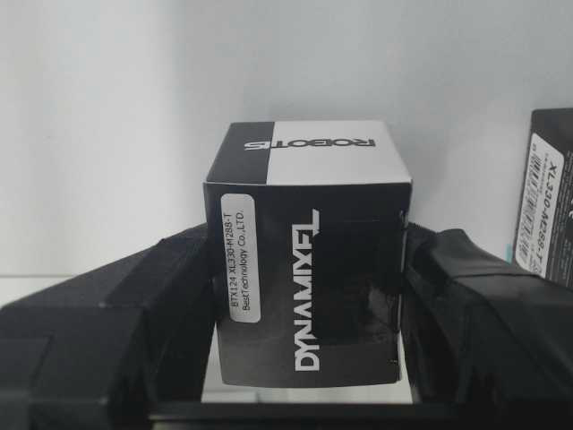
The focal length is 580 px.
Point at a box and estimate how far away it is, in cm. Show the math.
Location: (307, 197)
Edge pixels: (210, 253), (403, 253)
Span in the image = 403 - 210 = 193 px
Physical span: about 4.5 cm
Distance from the camera = focal length * physical span / span in the image = 580 * 4.5 / 193 = 13.5 cm
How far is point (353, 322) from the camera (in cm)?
14.3
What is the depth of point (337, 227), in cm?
13.1
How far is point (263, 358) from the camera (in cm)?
15.0
